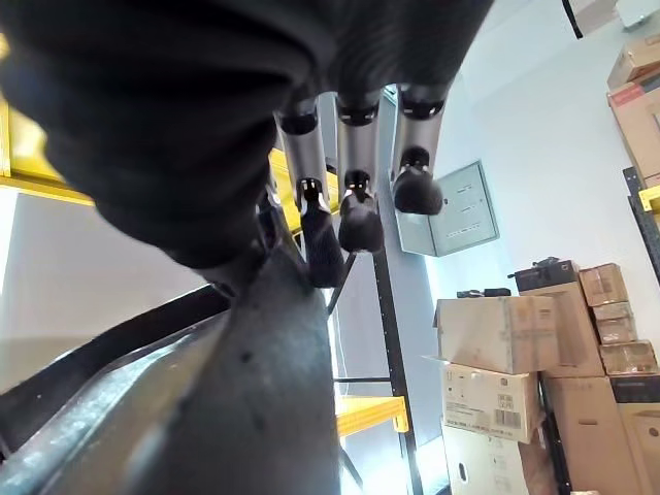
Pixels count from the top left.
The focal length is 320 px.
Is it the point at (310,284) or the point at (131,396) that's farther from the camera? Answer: The point at (310,284)
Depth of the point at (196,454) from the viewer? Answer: 6.6 cm
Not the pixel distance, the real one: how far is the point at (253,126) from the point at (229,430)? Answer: 6.7 cm
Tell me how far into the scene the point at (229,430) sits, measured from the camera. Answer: 7.6 cm
